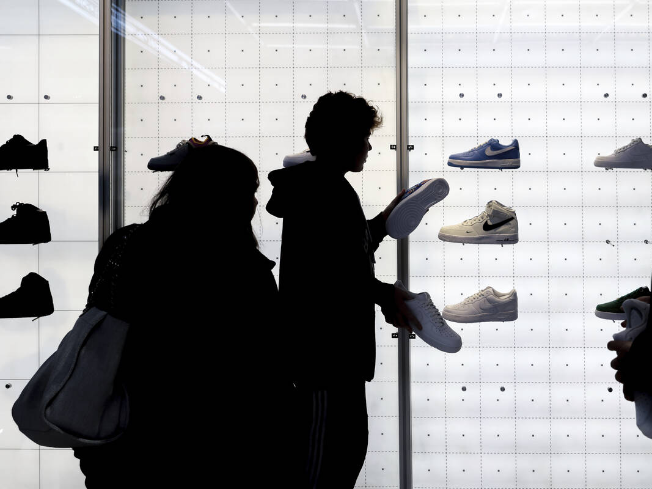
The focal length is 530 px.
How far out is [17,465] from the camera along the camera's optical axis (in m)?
3.24

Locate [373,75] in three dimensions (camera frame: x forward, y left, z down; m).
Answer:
(3.12, -0.28, -1.00)

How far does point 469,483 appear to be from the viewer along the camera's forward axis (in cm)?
309

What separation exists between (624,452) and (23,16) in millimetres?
4441

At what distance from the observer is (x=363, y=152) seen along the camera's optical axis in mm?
2168

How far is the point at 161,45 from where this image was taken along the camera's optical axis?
325cm

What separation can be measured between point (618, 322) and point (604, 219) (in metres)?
0.62

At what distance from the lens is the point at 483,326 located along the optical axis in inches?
123

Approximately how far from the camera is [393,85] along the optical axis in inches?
122

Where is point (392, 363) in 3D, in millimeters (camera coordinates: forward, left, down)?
(3105, -394, 702)

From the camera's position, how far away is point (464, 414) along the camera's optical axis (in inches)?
122

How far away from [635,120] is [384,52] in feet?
5.08

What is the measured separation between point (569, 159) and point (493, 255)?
0.73 meters

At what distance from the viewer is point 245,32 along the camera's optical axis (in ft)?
10.6

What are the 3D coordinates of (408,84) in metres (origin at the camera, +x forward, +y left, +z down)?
(3.10, -0.49, -0.94)

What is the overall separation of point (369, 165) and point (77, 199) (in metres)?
1.81

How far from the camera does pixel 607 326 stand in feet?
10.1

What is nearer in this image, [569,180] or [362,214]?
[362,214]

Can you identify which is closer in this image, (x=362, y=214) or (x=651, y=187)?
(x=362, y=214)

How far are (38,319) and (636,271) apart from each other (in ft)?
11.9
